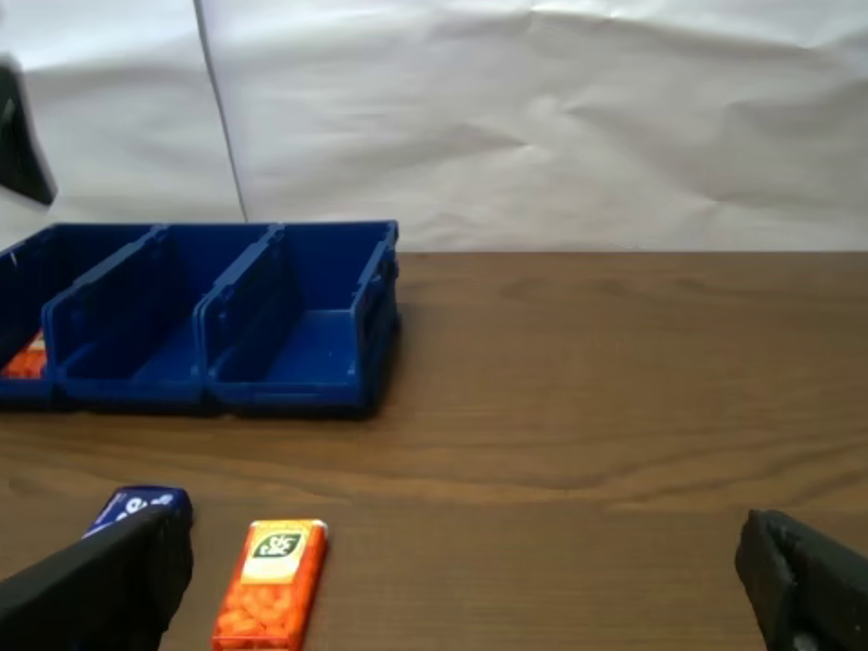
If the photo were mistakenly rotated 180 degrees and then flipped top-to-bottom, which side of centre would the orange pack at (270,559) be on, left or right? right
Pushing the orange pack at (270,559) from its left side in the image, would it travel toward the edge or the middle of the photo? the middle
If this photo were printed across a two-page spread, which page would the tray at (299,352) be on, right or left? left
